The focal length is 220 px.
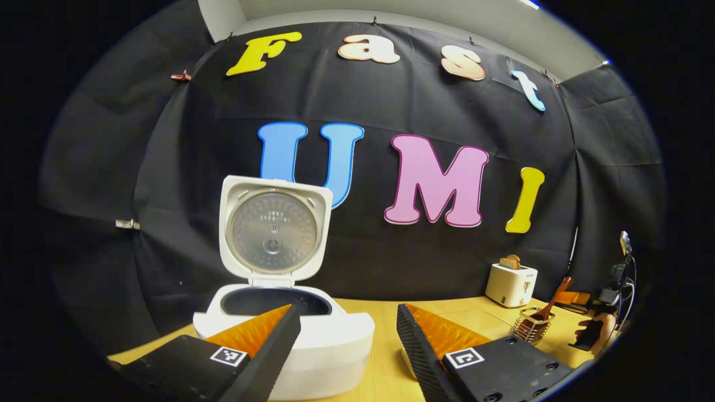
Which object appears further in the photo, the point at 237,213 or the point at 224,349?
the point at 237,213

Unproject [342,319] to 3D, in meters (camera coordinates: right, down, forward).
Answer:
(-0.018, 0.169, 0.229)

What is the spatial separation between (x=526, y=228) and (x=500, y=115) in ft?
1.665

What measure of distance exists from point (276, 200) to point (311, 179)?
0.215 metres

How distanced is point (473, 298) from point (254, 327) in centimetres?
90.5

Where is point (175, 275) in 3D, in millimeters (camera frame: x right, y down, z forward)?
(-651, 290, 501)

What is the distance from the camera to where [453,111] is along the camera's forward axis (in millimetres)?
626

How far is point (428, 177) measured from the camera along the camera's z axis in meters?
0.618

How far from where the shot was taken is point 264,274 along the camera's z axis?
408 millimetres

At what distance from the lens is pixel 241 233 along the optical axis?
14.95 inches

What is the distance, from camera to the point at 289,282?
42.6 cm

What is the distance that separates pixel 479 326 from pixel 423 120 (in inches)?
30.01

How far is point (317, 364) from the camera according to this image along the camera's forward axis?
0.161m

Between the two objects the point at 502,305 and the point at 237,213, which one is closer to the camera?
the point at 237,213

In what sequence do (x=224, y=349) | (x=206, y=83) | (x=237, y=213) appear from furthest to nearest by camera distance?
(x=206, y=83), (x=237, y=213), (x=224, y=349)

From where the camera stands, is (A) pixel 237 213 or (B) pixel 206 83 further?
(B) pixel 206 83

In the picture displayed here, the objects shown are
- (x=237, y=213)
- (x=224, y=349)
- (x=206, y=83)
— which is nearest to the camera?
(x=224, y=349)

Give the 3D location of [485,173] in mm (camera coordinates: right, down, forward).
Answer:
(439, -112, 629)

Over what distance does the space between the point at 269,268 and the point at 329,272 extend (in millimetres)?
276

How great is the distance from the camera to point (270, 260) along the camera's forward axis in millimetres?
413

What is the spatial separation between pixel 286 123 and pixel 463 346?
2.249 ft

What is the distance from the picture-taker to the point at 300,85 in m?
0.595

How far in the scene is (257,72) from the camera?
58.0 centimetres
